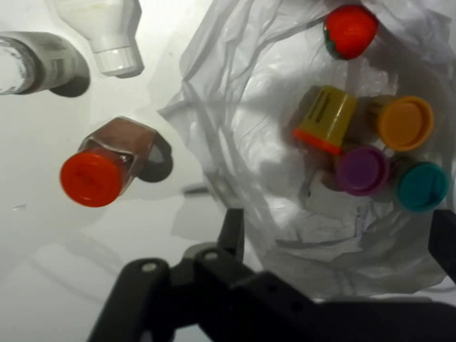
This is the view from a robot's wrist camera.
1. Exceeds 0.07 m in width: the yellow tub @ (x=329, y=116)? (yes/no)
no
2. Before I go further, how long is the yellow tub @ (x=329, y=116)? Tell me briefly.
0.059 m, roughly.
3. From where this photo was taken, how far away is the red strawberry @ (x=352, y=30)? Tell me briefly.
Estimated at 0.301 m.
